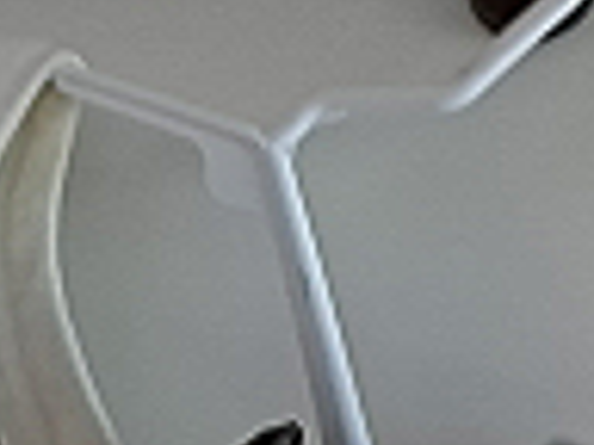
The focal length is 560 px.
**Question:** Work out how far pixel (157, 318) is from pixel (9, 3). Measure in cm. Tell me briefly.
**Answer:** The distance is about 17.8 centimeters.

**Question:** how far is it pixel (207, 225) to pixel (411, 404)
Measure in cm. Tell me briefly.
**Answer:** Best guess: 9.6 centimeters.

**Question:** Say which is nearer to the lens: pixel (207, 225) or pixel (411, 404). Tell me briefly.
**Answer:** Pixel (411, 404) is nearer.

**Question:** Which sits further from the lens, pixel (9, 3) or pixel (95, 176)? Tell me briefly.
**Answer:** Looks like pixel (9, 3).

